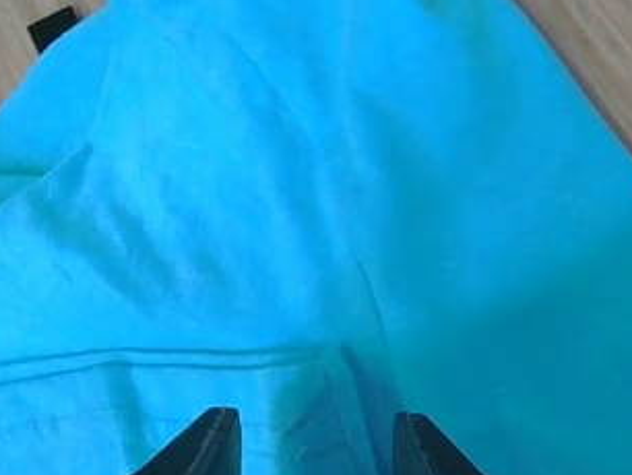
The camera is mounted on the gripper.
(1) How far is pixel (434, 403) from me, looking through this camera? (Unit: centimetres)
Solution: It's about 16.7 centimetres away.
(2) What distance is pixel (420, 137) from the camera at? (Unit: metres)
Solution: 0.173 metres.
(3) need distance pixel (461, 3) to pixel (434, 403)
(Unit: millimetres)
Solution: Straight line: 83 millimetres.
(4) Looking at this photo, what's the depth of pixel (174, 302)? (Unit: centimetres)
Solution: Estimated at 19.6 centimetres.
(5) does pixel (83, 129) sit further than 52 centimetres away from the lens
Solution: Nope
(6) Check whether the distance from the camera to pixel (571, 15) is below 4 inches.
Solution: Nope
